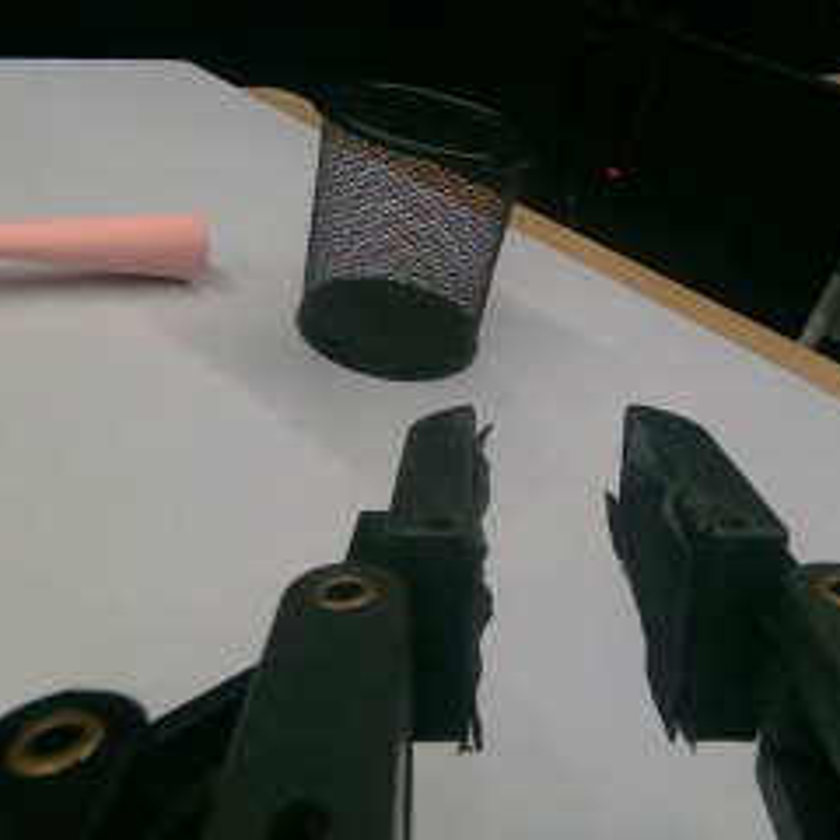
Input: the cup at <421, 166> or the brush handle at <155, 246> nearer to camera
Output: Of the two, the cup at <421, 166> and the brush handle at <155, 246>, the one nearest the camera is the cup.
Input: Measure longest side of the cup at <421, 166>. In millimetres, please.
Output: End to end, the cup at <421, 166> spans about 127 millimetres.
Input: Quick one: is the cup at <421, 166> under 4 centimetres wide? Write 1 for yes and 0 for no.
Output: 0
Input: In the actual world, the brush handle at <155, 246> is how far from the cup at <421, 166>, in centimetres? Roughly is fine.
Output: The segment joining the brush handle at <155, 246> and the cup at <421, 166> has a length of 13 centimetres.
